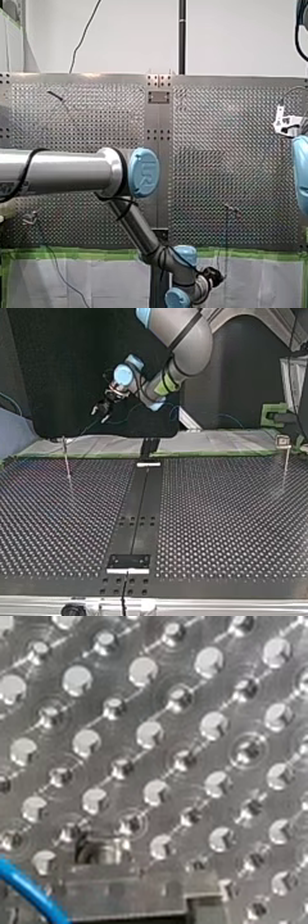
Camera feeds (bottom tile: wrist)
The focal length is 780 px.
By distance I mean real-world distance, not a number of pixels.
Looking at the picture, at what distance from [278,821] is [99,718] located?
6.8 cm

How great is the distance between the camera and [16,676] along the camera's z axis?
0.233 metres

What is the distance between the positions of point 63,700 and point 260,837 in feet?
0.260

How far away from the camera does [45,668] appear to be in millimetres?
233

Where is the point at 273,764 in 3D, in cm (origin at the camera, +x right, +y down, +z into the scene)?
(3.7, -0.1, 25.0)

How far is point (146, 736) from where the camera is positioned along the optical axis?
243mm

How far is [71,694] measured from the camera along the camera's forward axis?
23.6cm

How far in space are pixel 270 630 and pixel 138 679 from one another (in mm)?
41

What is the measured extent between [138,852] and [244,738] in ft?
0.169

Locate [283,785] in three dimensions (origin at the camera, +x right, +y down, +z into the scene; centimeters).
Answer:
(4.1, 0.5, 25.3)

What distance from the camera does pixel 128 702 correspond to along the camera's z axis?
0.239 meters

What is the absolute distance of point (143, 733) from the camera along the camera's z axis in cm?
24.3

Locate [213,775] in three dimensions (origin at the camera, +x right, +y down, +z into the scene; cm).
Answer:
(1.9, 0.2, 25.0)

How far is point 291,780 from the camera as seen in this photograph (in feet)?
0.827

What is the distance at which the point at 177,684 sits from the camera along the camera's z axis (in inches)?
9.35

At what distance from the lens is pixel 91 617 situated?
228 millimetres

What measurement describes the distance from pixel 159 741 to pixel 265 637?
0.143 ft
